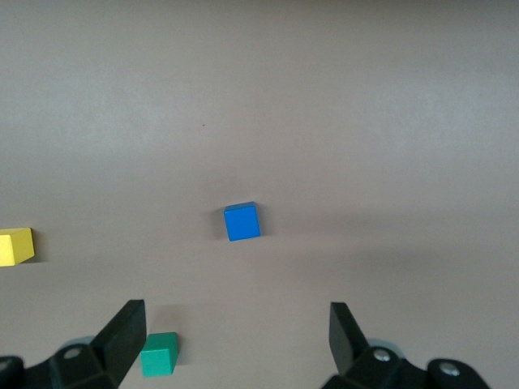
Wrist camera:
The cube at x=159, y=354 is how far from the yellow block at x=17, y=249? about 11.0 in
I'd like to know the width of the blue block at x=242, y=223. about 1.9 in
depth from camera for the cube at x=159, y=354 about 20.4 in
